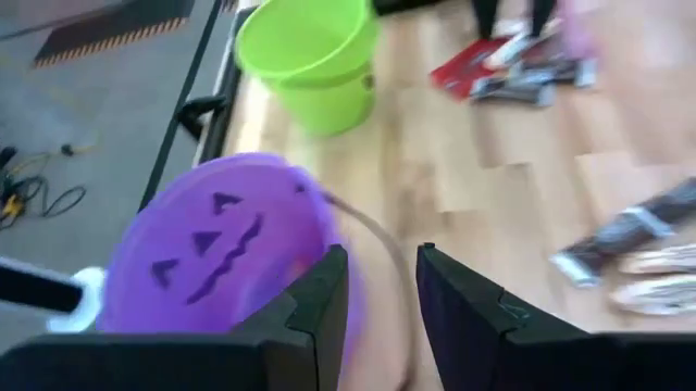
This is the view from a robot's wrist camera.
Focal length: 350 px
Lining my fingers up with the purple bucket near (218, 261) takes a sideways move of 13.8 cm left.
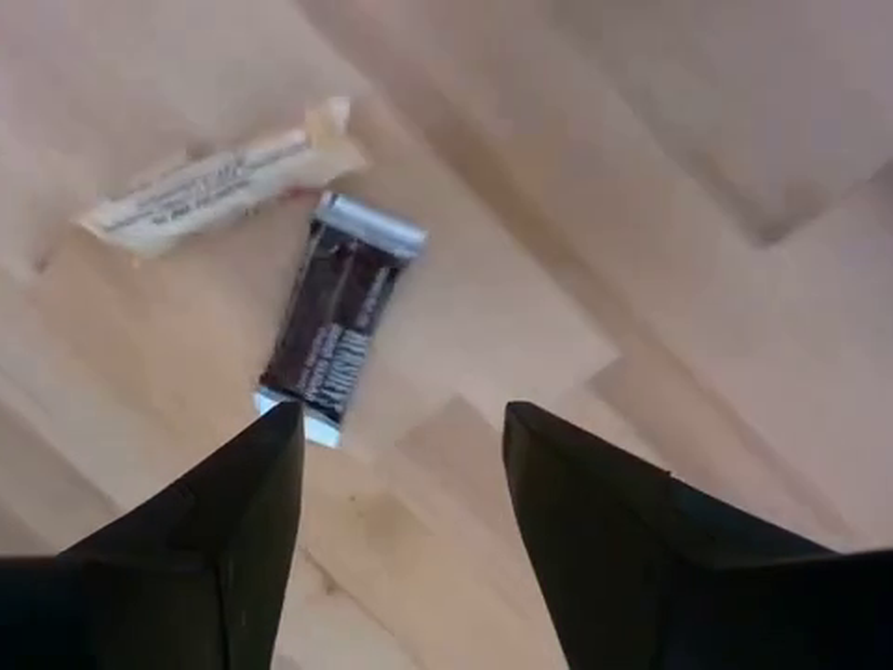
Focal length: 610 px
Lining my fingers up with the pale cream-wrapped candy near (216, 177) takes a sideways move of 5.0 cm left.
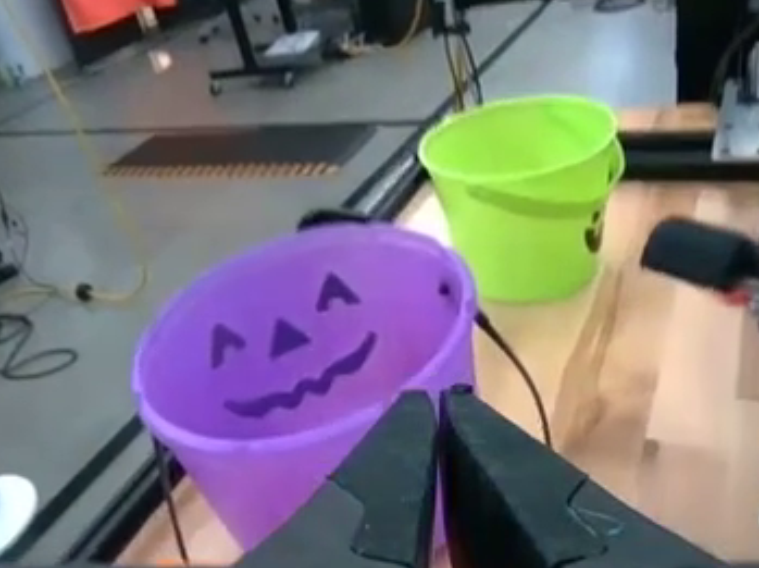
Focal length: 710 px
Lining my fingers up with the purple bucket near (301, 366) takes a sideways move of 5.6 cm left.
